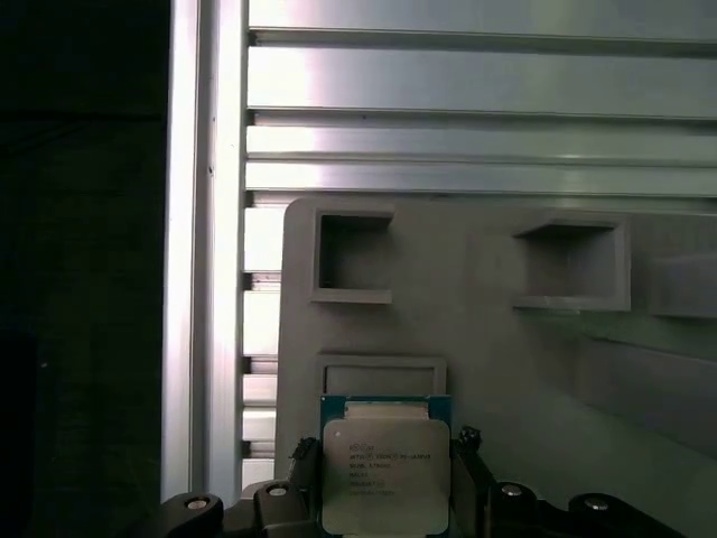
From where this photo was taken, how far away is point column 100, row 269 (cm)? -> 102.9
checking depth order, point column 119, row 89 or the grey fixture at column 493, row 370 nearer the camera? -> grey fixture at column 493, row 370
How far away does point column 392, row 376 sit from the point where this was shot (cm)? -> 19.7
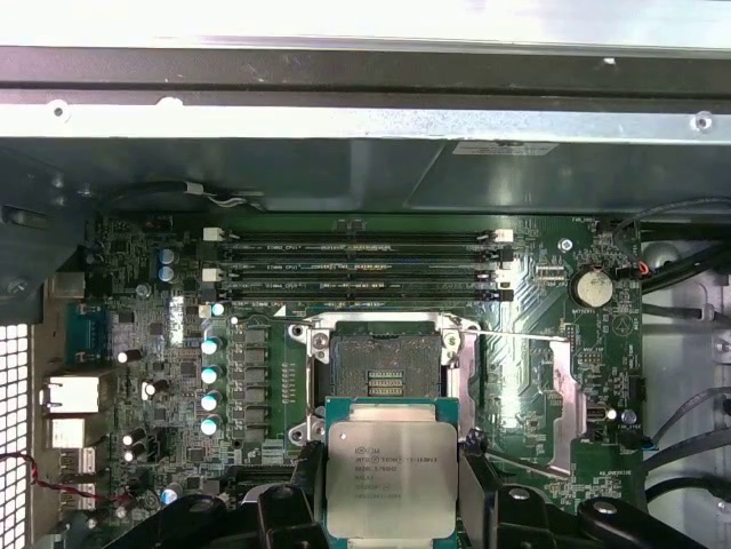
From where this photo was taken, how far away is the cpu at column 392, row 479 (cm)? -> 14.9
checking depth order, point column 570, row 248 or point column 695, row 197 nearer the camera? -> point column 695, row 197
How far away does the open socket at column 384, row 360 sit from the point where this was shot (cm)? -> 24.2
